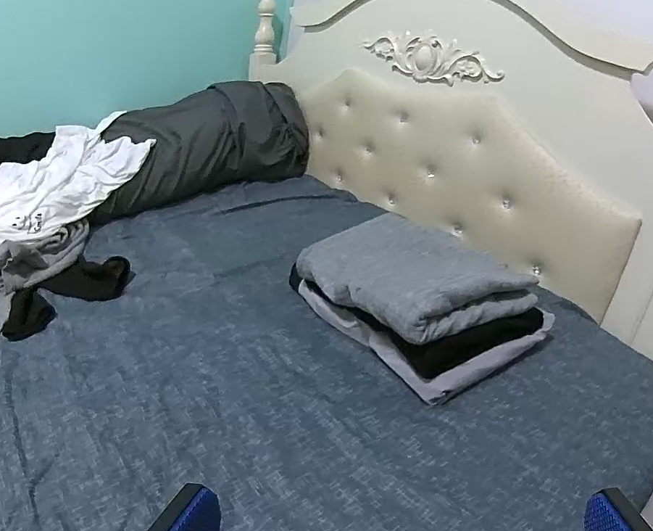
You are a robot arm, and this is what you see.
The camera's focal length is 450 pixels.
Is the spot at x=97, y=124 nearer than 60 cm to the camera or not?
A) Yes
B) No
B
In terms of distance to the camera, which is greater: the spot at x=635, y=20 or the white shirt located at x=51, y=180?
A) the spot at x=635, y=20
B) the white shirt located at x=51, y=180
B
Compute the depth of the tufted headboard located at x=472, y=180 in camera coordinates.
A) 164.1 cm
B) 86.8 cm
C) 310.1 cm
B
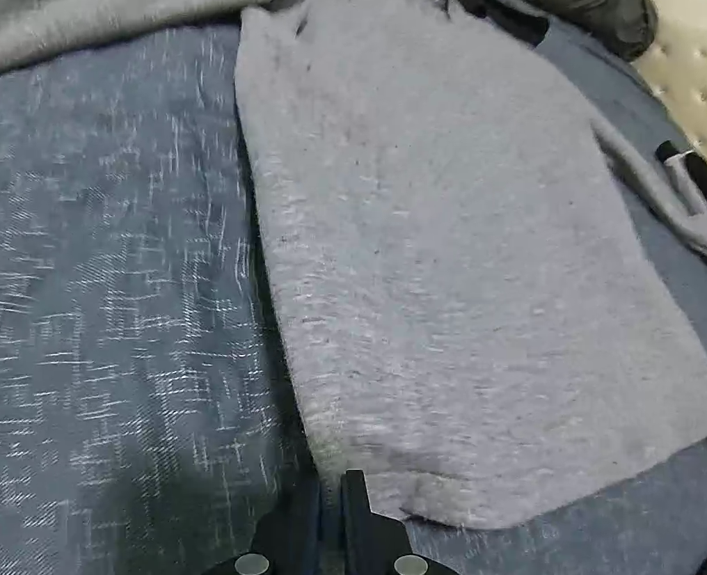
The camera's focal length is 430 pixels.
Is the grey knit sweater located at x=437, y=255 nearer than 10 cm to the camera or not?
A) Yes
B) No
B
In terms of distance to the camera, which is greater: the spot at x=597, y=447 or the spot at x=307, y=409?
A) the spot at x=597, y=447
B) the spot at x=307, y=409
A
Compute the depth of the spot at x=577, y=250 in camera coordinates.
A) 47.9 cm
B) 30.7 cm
B
